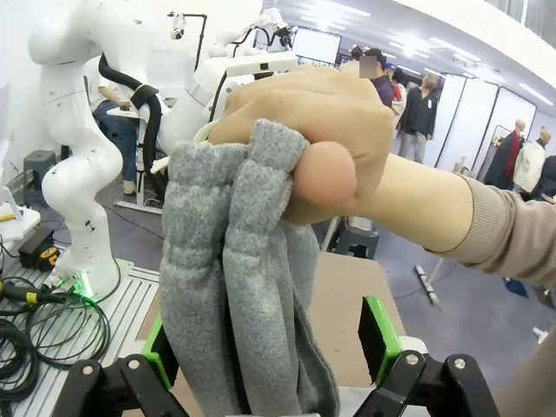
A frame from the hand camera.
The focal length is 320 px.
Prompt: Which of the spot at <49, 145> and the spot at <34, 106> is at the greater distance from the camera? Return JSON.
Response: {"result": "spot at <49, 145>"}

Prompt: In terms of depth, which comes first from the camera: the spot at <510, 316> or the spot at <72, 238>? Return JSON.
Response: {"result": "spot at <72, 238>"}

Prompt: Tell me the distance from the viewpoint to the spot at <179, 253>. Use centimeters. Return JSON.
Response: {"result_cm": 9.9}

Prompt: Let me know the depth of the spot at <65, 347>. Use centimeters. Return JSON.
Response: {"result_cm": 58.2}

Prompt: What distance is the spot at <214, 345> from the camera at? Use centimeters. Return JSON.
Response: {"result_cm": 10.7}

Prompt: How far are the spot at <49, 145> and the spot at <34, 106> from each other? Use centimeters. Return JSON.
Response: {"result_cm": 48.1}

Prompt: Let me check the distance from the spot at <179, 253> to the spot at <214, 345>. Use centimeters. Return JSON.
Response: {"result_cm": 3.7}

